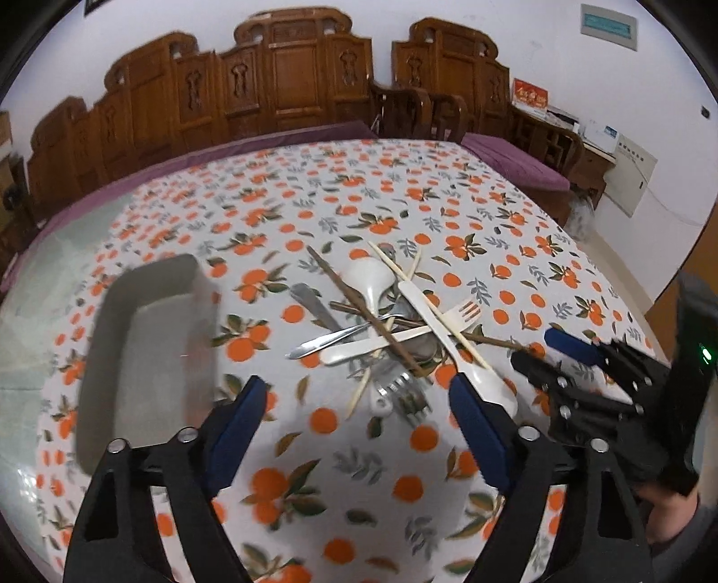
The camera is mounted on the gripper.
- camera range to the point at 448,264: 308 millimetres
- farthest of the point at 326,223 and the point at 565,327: the point at 326,223
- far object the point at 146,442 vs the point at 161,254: the point at 161,254
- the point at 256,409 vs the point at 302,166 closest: the point at 256,409
